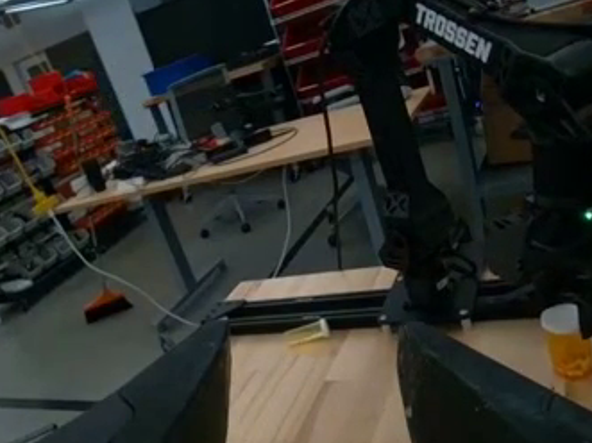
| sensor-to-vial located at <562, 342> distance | 0.60 metres |
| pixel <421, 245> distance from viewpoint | 0.73 metres |
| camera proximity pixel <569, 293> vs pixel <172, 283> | pixel <569, 293> |
